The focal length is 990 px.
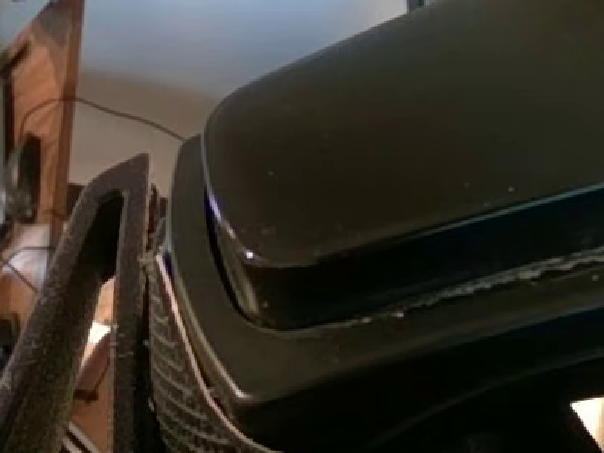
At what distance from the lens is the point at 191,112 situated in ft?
5.894

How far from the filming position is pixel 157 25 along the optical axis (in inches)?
65.57

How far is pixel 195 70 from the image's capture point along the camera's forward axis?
68.83 inches

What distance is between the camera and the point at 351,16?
1.754 m
